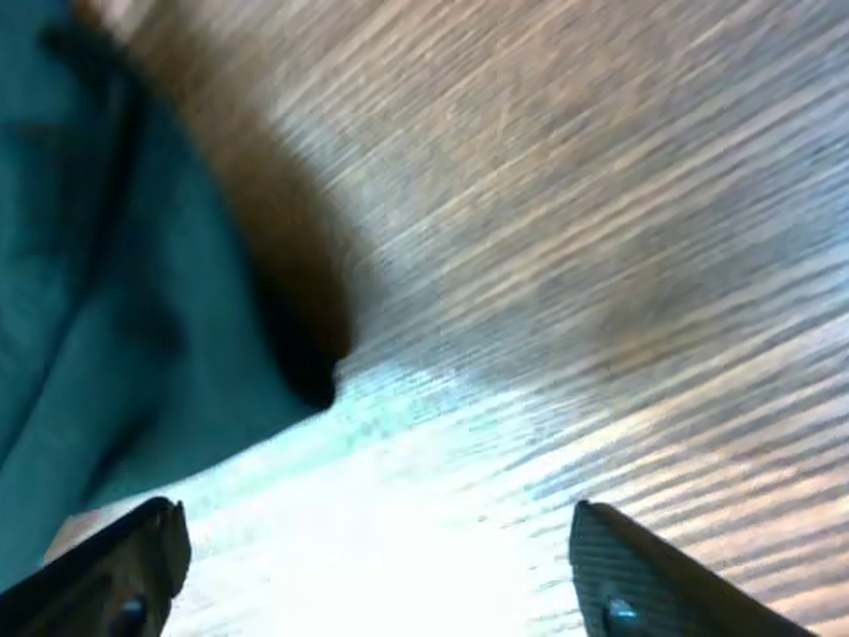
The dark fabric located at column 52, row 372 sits 10.7 cm from the gripper's fingertips.
